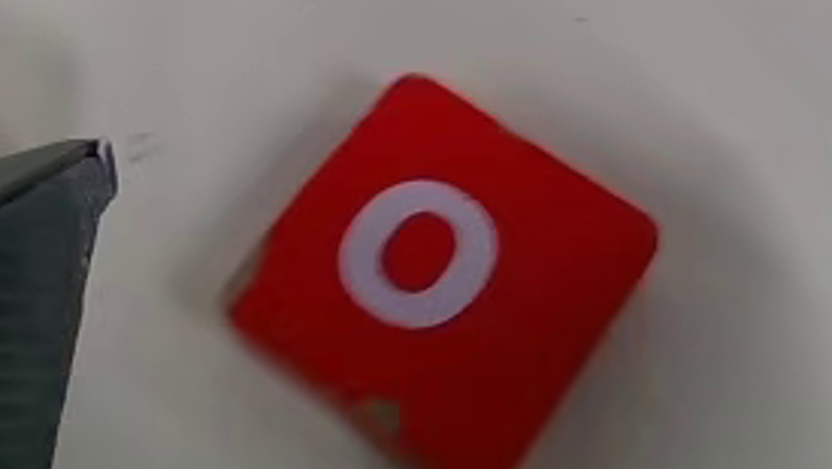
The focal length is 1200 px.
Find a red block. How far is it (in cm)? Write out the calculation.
Pixel: (446, 273)
Edge pixels: (299, 190), (576, 371)
Size in the image = √((576 − 299)² + (371 − 190)²) = 331 px
Actual size ≈ 3.4 cm
Distance = focal length × actual size / size in the image = 1200 × 3.4 / 331 = 12.3 cm
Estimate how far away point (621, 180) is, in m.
0.132
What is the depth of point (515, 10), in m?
0.142
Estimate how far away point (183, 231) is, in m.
0.127
